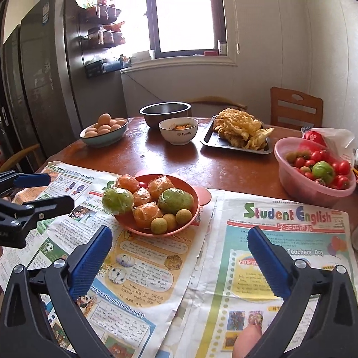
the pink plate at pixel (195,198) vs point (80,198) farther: Point (80,198)
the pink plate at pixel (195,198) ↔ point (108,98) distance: 113.7 cm
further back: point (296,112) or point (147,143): Point (296,112)
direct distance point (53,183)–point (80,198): 14.8 cm
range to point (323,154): 29.2 cm
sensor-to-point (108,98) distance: 105.8 cm
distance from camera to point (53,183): 37.5 cm
